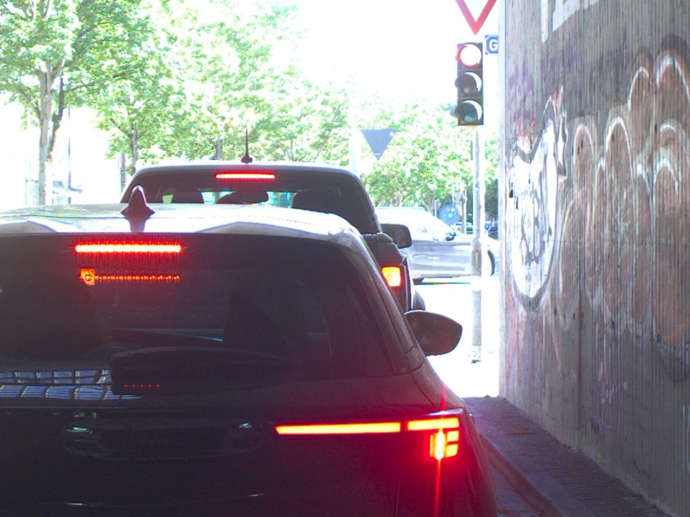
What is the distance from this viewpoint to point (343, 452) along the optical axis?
439 centimetres

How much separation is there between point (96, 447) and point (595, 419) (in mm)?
8003

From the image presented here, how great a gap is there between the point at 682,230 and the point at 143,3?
158 ft

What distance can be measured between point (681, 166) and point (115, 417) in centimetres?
548

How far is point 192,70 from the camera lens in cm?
5865

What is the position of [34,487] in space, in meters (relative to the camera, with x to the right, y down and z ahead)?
(-0.66, 0.48, 4.26)

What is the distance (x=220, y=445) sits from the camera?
428cm

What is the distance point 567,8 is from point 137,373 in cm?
865

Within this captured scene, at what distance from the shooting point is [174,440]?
14.1ft

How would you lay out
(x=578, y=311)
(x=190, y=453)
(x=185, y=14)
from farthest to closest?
(x=185, y=14) → (x=578, y=311) → (x=190, y=453)

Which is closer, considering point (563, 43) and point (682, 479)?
point (682, 479)

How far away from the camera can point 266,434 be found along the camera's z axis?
14.1 feet

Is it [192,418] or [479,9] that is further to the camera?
[479,9]

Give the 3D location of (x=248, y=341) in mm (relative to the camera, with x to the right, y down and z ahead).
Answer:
(-222, 190, 4637)

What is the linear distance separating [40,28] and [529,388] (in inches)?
1620

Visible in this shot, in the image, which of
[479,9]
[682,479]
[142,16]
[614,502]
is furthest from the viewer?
[142,16]

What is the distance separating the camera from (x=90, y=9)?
5421cm

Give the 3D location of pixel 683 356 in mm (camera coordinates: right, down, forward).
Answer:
(1594, 459, 9500)

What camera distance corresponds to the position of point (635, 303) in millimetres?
10711

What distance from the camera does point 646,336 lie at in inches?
408

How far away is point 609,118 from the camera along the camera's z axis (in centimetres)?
1137

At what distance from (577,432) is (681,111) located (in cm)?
369

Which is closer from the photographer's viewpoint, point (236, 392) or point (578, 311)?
point (236, 392)
